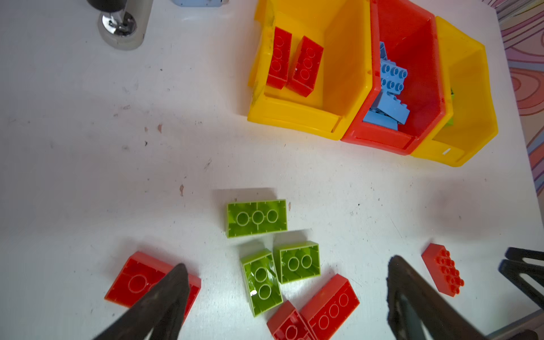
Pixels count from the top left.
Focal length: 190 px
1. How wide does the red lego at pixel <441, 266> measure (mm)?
Probably around 37 mm.
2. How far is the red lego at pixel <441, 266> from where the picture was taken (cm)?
28.6 cm, roughly.
